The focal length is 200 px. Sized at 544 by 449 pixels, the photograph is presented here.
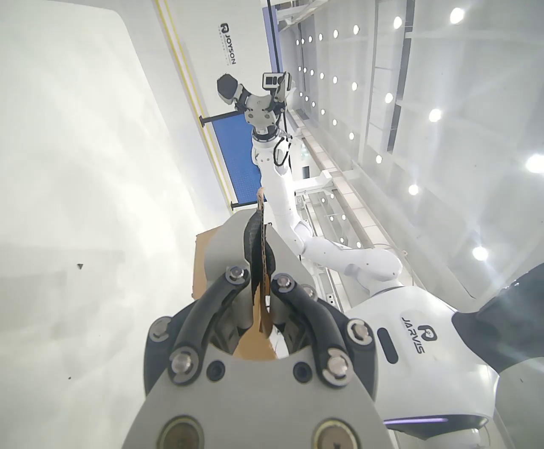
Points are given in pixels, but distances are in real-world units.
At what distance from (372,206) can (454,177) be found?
223.6cm

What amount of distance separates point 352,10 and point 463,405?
6806 millimetres

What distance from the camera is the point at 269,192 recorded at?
0.569 m

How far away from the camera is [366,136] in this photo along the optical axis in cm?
518.7

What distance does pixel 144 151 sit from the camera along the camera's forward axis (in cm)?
43.0

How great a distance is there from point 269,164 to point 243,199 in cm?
319.4

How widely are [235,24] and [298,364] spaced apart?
3.117 metres

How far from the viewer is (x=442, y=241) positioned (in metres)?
3.758

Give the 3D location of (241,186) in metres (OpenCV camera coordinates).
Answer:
(-0.322, -0.722, 3.510)

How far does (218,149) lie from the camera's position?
10.089 ft

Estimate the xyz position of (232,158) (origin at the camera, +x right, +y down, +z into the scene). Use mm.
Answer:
(-424, -1091, 3164)

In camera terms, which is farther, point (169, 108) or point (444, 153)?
point (444, 153)

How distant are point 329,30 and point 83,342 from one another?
7749 mm

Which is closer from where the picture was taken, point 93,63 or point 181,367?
point 181,367

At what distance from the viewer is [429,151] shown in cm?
362.6

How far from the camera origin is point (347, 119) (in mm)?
5665

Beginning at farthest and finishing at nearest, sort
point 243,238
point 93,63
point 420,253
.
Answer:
point 420,253 → point 93,63 → point 243,238

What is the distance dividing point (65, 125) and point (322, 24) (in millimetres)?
7915

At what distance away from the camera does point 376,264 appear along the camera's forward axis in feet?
1.924

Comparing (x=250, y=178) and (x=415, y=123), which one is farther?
(x=415, y=123)

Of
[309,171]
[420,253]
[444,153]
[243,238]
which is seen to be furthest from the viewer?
[309,171]

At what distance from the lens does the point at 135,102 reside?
0.421 meters

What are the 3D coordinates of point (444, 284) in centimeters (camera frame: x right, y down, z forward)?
(365.0, 110.0, 381.5)
